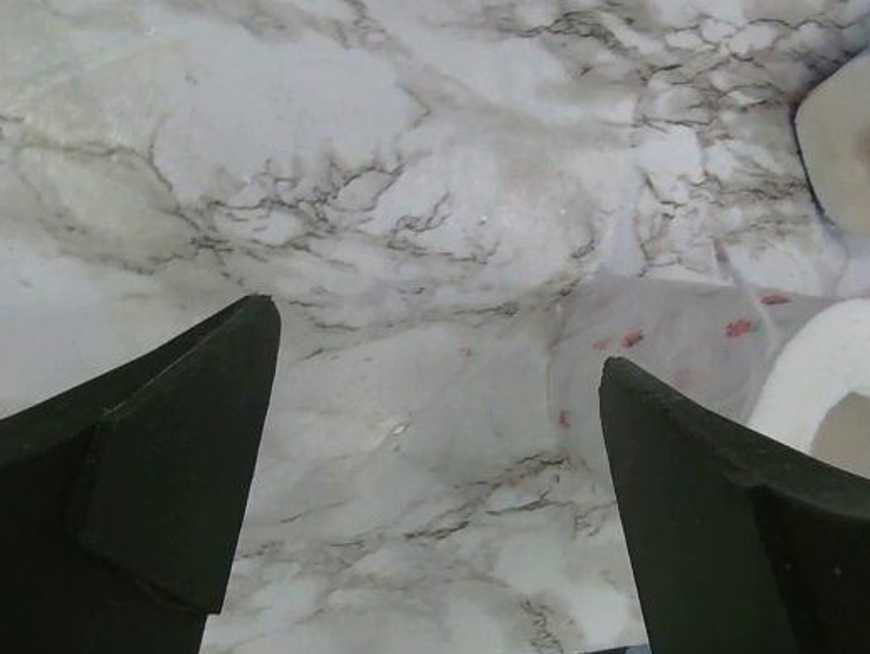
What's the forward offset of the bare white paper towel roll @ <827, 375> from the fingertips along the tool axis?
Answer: 4.0cm
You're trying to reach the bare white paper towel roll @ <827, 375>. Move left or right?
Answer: right
